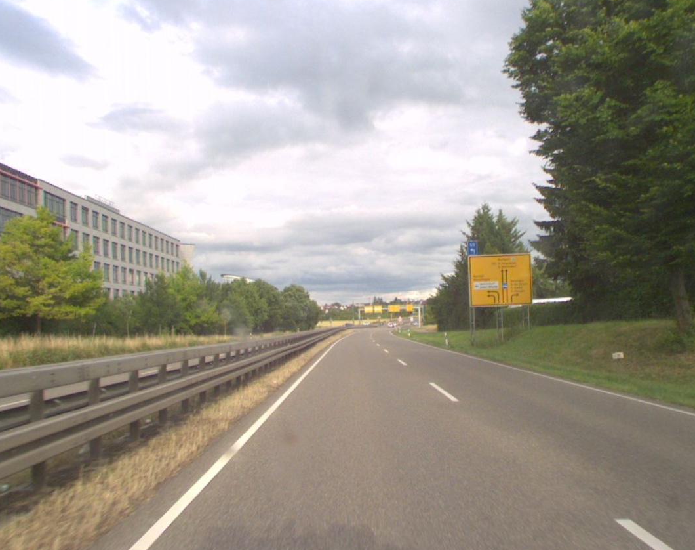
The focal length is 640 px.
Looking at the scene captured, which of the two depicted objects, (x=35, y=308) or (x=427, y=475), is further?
(x=35, y=308)

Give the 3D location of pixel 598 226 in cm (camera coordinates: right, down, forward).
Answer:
(861, -157, 2192)

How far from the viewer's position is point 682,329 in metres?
20.3

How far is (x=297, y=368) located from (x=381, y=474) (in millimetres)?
15830

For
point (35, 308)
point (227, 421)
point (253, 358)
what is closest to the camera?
point (227, 421)

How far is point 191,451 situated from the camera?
7.59 m

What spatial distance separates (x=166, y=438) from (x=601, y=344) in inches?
868

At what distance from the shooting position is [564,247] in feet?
146

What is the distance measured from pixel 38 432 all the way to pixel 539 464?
4856 mm

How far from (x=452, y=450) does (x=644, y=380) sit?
38.8 ft

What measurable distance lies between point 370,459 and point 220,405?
209 inches

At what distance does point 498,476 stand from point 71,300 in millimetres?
48397

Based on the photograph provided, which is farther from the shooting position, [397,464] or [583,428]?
[583,428]

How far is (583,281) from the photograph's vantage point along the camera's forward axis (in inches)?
1687

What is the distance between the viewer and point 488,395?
13.4 meters

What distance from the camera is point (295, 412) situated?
1116 centimetres

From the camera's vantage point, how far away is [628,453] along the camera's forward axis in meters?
7.33

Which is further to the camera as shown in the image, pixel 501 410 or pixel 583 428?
pixel 501 410

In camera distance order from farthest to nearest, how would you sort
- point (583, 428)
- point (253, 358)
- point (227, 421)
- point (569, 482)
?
1. point (253, 358)
2. point (227, 421)
3. point (583, 428)
4. point (569, 482)

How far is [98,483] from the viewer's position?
583cm

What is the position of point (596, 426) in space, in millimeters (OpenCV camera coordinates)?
(3669, 2200, 9203)

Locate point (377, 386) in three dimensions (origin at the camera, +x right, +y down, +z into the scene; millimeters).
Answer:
(764, 2775, 15723)

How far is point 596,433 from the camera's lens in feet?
28.2
